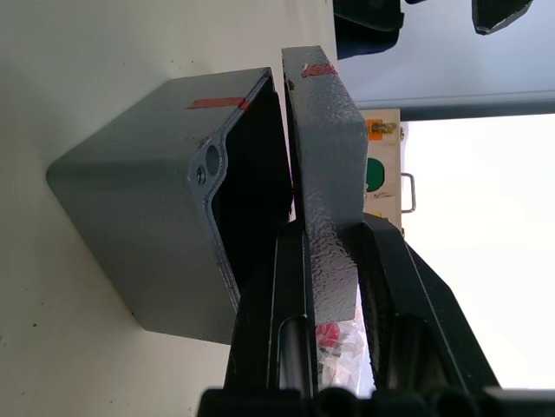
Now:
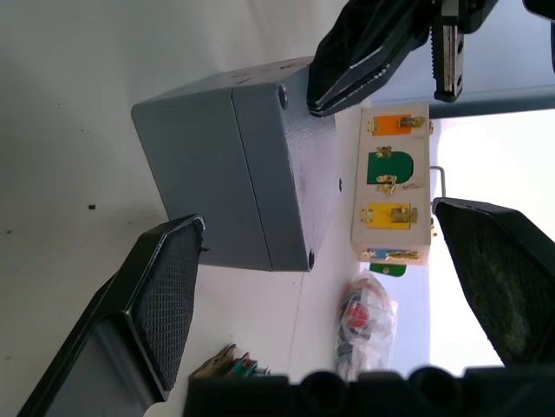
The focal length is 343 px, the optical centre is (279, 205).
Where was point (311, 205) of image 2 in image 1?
hidden
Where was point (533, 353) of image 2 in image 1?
on the gripper
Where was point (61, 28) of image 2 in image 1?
out of view
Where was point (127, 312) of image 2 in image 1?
on the gripper
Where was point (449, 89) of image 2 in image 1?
moved
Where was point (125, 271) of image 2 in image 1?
on the gripper
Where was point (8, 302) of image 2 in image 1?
out of view
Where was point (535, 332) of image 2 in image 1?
on the gripper
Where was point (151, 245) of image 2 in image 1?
on the gripper
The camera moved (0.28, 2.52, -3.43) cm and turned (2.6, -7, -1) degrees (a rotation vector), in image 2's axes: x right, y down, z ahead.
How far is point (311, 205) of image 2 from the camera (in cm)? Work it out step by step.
Same point in image 1: hidden, so can't triangulate
Depth by eye ≈ 12.6 cm
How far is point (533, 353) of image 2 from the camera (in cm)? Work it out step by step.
Same point in image 1: it moves with the camera, so can't triangulate
Depth by eye ≈ 6.3 cm
